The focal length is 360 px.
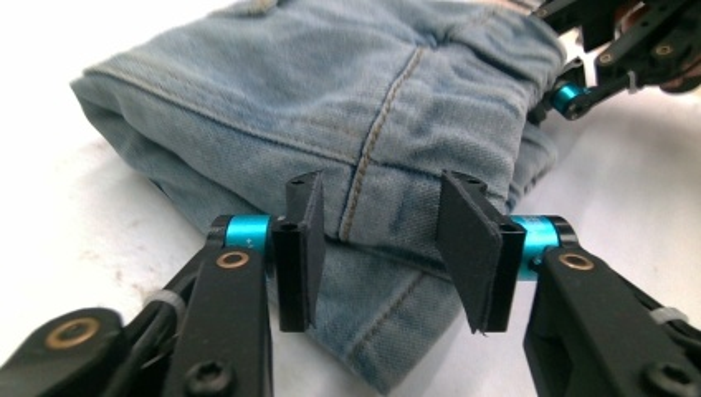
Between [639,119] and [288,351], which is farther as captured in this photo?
[639,119]

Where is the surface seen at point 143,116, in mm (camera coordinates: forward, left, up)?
(124, 72, 29)

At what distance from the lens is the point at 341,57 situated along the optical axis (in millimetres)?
127

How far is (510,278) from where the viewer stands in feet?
0.24

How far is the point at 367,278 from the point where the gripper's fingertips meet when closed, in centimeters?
1.9

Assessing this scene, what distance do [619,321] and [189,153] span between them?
12.4cm

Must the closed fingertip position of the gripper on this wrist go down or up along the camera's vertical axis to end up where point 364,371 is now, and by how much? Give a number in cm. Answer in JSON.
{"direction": "down", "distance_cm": 4.6}

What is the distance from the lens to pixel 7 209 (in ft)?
0.44

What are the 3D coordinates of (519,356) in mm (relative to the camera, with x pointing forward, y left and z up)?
(131, -62, -58)

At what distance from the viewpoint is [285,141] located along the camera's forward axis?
11.3 cm

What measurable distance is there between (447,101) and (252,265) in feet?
0.26

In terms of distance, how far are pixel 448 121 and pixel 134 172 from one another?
132 mm

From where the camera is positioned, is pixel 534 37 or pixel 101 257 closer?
pixel 101 257

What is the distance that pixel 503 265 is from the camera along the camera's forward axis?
0.07 m

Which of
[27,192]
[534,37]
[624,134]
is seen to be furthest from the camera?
[624,134]

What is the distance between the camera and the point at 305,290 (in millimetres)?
76

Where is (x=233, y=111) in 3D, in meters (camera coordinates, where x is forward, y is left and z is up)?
(0.119, 0.039, 0.029)

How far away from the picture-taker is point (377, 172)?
109 millimetres

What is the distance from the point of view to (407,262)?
0.11m

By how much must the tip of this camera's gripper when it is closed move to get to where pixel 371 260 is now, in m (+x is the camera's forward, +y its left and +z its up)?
(0.004, 0.003, -0.013)

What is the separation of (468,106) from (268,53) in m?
0.07

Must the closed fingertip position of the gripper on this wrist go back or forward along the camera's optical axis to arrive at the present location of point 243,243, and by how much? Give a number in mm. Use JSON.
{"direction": "back", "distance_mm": 33}

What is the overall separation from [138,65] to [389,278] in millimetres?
114

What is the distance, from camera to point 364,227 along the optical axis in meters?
0.11

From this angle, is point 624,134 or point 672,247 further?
point 624,134

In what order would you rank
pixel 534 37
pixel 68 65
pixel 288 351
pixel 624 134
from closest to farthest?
pixel 288 351, pixel 534 37, pixel 68 65, pixel 624 134
